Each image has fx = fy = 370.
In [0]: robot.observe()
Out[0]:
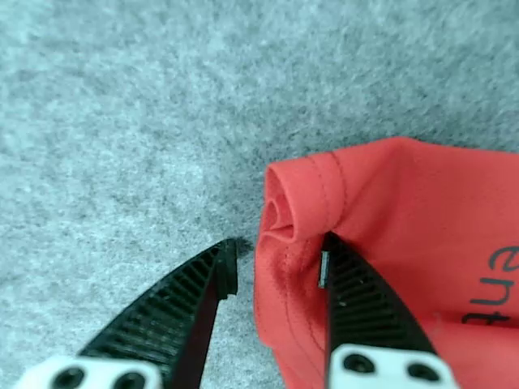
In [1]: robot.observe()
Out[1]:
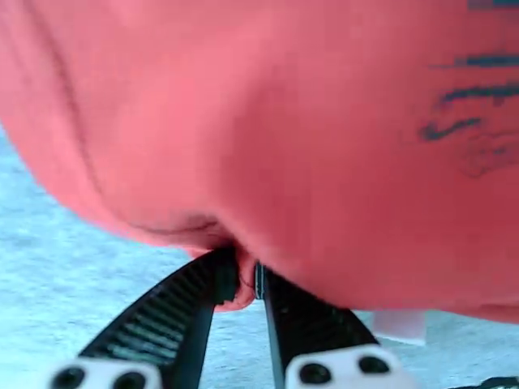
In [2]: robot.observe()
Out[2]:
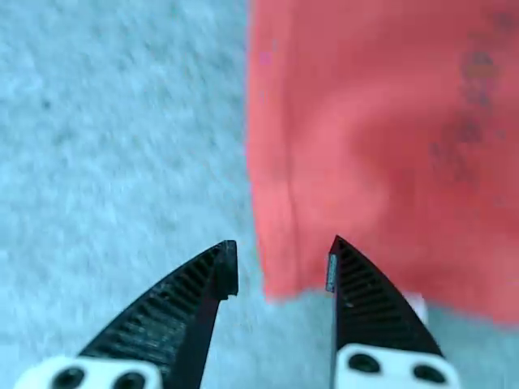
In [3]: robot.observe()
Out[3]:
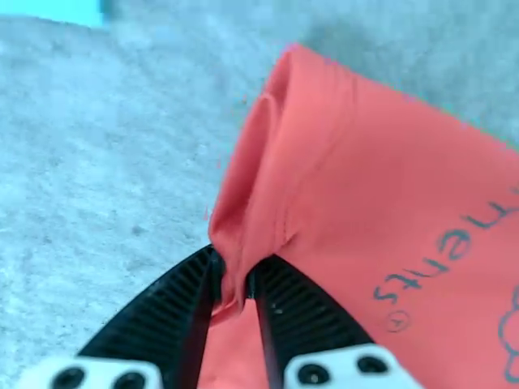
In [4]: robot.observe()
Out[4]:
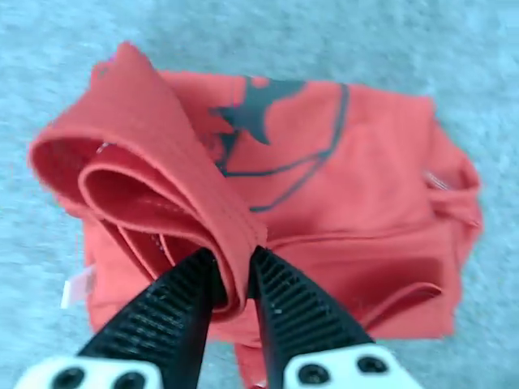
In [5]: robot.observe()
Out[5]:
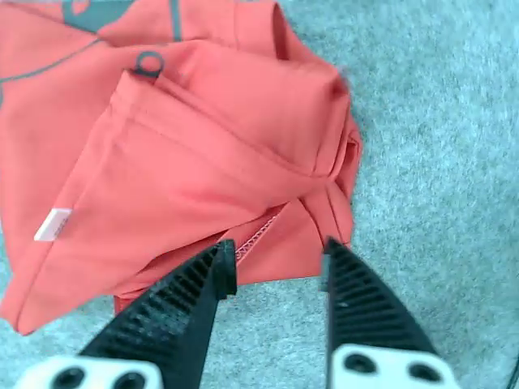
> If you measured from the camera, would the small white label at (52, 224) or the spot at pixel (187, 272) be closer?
spot at pixel (187, 272)
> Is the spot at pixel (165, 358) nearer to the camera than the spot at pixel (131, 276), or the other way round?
spot at pixel (165, 358)
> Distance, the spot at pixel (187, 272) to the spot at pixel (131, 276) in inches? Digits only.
3.9
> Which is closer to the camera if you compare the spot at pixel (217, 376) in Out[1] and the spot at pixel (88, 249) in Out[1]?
spot at pixel (88, 249) in Out[1]
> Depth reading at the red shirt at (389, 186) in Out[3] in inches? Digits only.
5.0
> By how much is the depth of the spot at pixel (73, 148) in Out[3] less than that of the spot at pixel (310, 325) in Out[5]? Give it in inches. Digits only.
3.9
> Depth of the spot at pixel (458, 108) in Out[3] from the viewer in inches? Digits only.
4.7
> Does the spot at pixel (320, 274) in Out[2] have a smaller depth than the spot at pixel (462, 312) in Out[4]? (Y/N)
Y
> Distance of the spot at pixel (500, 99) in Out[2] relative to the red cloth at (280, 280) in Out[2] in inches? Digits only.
5.1
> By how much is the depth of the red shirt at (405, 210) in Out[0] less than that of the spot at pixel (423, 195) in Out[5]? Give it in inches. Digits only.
4.2
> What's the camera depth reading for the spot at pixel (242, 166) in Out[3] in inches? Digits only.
4.8
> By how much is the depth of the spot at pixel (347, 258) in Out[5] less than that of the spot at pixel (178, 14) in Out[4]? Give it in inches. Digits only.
2.9
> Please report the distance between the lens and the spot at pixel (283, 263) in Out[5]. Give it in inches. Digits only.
7.8
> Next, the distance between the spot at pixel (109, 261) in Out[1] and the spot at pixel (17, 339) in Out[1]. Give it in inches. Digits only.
4.4
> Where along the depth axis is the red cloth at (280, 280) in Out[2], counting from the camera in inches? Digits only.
7.7
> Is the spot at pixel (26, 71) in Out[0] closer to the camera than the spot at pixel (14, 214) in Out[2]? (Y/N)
Y
